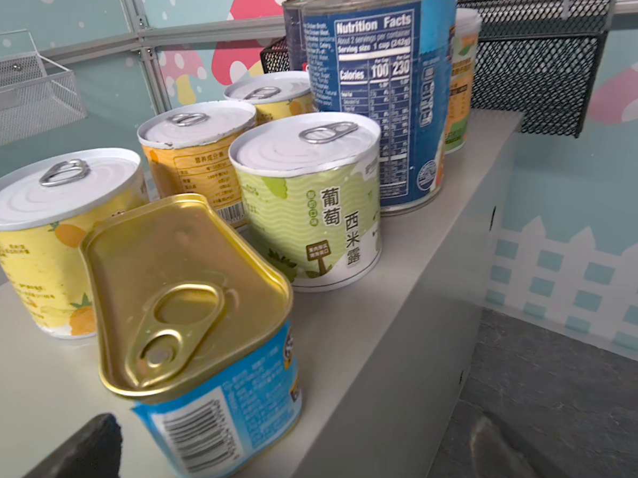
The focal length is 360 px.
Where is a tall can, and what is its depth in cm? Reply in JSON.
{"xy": [305, 161], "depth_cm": 16.2}
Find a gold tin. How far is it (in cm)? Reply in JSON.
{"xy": [194, 302], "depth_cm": 11.1}
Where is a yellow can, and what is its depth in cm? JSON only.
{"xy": [34, 213], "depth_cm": 15.2}
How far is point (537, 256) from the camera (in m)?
0.561
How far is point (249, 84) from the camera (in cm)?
29.0
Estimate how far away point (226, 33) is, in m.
0.697
